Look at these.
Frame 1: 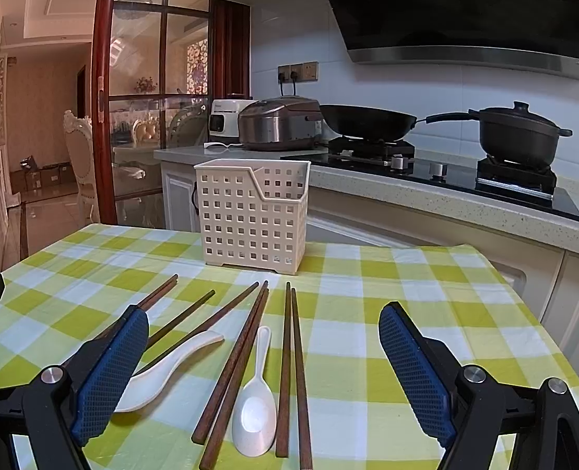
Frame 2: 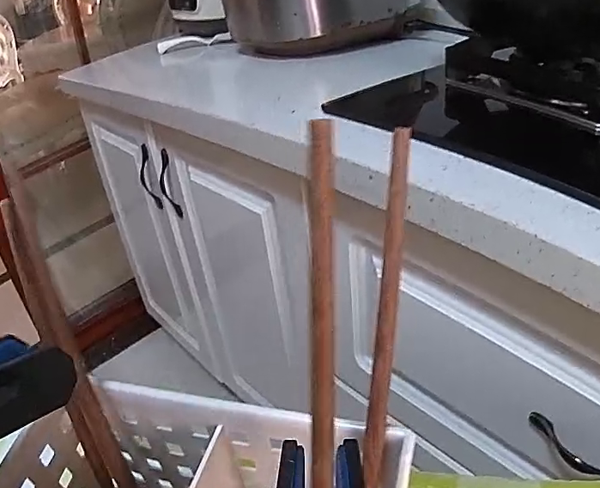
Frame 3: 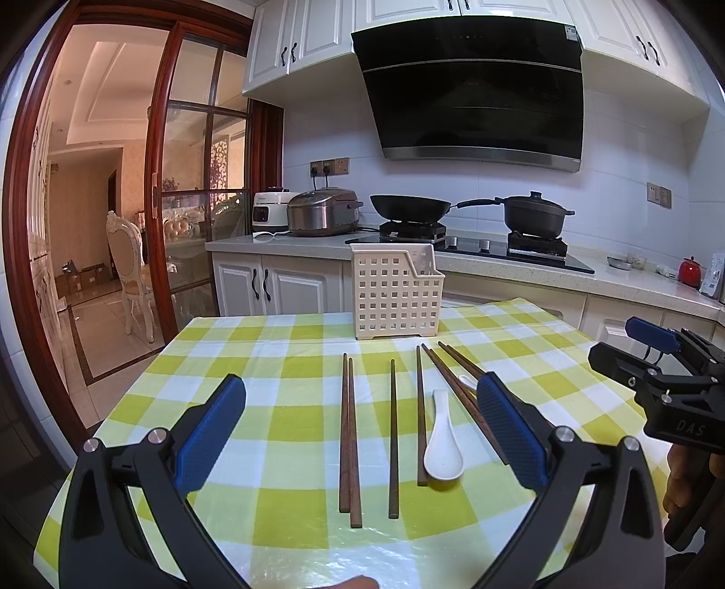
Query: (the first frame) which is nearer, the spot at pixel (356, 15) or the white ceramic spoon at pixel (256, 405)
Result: the white ceramic spoon at pixel (256, 405)
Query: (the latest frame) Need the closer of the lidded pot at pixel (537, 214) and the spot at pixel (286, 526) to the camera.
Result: the spot at pixel (286, 526)
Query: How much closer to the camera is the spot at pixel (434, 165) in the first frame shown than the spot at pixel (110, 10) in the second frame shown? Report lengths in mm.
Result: 600 millimeters
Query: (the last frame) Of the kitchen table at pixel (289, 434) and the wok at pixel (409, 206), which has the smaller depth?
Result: the kitchen table
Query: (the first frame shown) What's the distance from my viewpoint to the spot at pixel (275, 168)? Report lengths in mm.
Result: 475 millimeters
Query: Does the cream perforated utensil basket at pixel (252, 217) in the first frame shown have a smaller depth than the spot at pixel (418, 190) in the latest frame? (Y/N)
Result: Y
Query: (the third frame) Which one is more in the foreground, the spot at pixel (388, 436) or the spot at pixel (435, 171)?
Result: the spot at pixel (388, 436)
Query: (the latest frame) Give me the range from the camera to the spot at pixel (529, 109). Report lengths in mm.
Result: 748 millimeters
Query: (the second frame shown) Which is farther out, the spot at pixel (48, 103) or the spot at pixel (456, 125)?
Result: the spot at pixel (48, 103)
